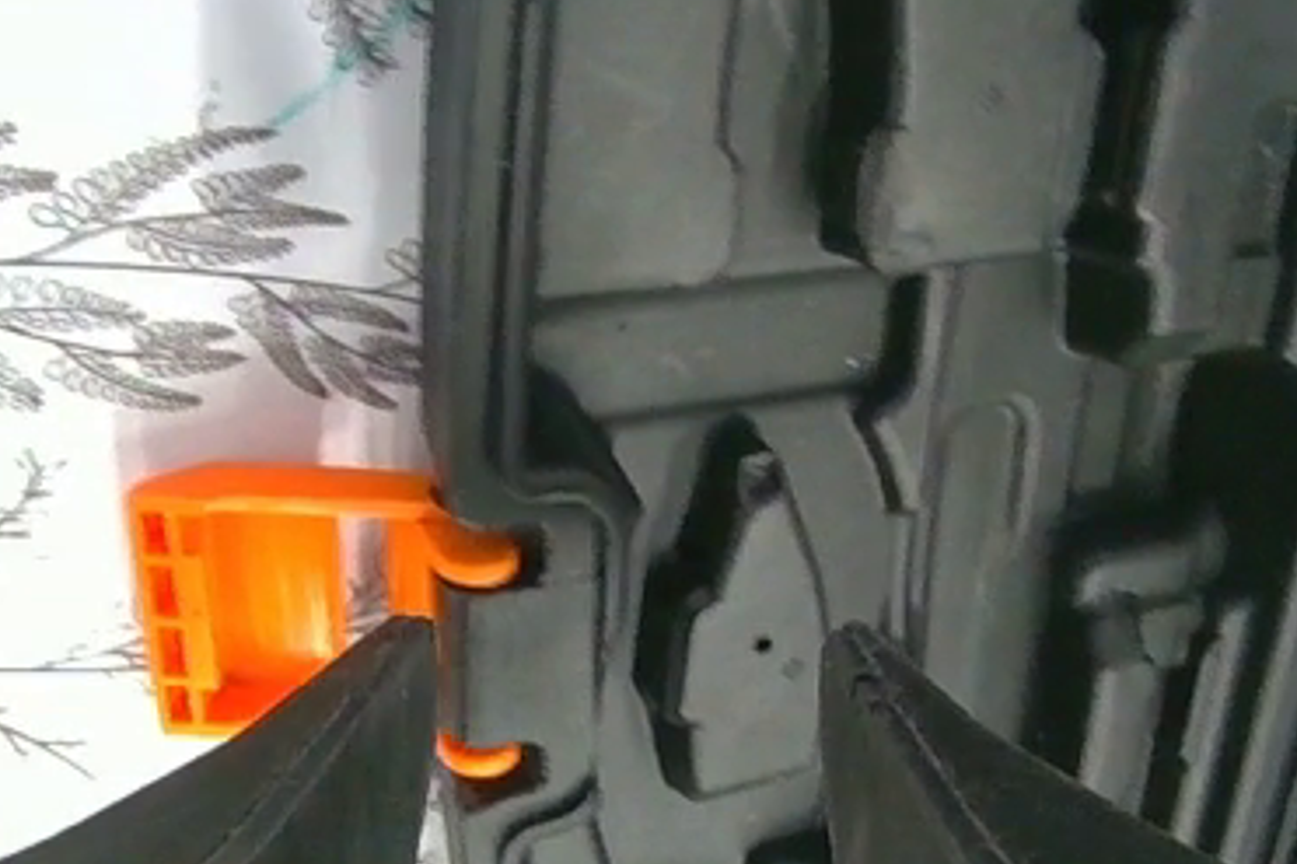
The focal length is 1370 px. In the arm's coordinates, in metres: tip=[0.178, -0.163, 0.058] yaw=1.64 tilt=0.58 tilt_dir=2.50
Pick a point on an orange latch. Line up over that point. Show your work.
Orange latch: pixel (246, 613)
Going straight down, the gripper lands at: (568, 579)
Offset right in the image ≈ -0.035 m
Offset up in the image ≈ -0.013 m
Image right, in the arm's axes = (cos(yaw), sin(yaw)) = (cos(1.64), sin(1.64)) = (-0.069, 0.998)
Image up, in the arm's axes = (-sin(yaw), cos(yaw)) = (-0.998, -0.069)
Move = offset right × image right + offset up × image up = -0.035 × (-0.069, 0.998) + (-0.013) × (-0.998, -0.069) = (0.015, -0.034) m
New position = tip + move = (0.178, -0.163) + (0.015, -0.034) = (0.193, -0.197) m
Length of the move = √(0.015² + (-0.034)²) = 0.037 m
Already lined up (within 0.02 m)? 0.037 ≥ 0.02, so no
